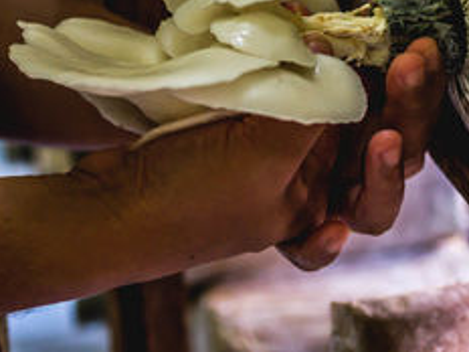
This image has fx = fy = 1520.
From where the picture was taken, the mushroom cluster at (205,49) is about 61.3 centimeters away.
